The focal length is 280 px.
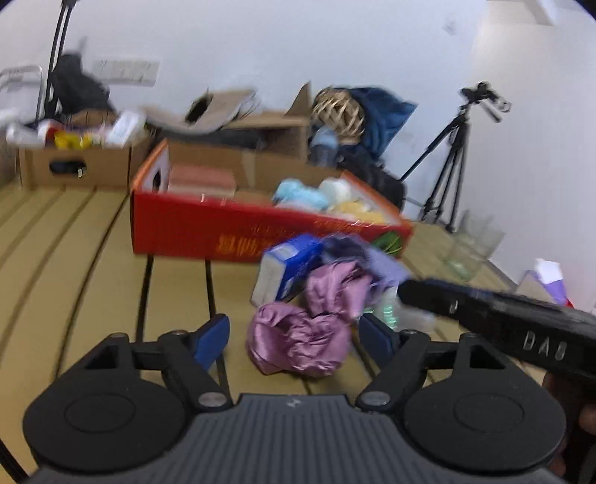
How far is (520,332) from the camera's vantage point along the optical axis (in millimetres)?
91

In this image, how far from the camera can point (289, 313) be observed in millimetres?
191

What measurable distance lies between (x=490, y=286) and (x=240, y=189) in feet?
1.645

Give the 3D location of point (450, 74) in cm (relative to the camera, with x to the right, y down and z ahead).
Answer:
(78.1, -88.0, 102.6)

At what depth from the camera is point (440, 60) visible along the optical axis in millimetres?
969

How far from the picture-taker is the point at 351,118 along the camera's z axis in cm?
85.6

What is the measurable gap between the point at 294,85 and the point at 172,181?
0.763 meters

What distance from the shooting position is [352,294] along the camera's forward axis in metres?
0.213

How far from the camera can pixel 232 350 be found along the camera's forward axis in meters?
0.192

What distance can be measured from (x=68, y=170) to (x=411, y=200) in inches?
56.49

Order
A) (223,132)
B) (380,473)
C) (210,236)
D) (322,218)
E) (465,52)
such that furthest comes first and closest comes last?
(465,52), (223,132), (322,218), (210,236), (380,473)

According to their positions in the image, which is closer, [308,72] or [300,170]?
[300,170]

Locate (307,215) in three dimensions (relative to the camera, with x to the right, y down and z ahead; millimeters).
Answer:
(12, -34, 273)

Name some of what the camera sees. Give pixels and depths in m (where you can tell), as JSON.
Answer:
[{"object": "red cardboard box", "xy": [178, 227], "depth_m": 0.242}, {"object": "tripod", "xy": [447, 168], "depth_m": 0.974}, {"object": "purple tissue box", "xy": [544, 279]}, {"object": "crumpled pink satin cloth", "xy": [298, 335], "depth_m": 0.174}, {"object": "wooden slat table", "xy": [74, 261], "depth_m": 0.208}]

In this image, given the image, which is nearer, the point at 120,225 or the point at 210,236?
the point at 210,236

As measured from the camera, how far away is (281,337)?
0.176 m

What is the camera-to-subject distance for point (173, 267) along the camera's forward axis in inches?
9.82

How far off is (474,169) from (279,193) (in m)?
1.861
